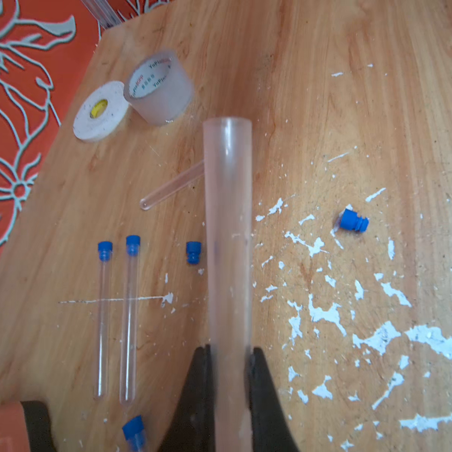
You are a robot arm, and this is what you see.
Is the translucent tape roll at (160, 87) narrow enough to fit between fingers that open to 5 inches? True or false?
true
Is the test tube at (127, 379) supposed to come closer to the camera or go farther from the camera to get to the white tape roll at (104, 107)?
farther
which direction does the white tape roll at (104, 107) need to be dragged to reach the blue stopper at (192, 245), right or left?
right
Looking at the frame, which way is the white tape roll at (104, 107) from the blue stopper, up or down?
up
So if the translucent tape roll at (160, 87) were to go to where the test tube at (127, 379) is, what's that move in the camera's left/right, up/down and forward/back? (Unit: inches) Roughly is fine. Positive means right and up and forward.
[+0, -12, -4]
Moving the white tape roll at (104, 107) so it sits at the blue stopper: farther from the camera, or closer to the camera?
closer
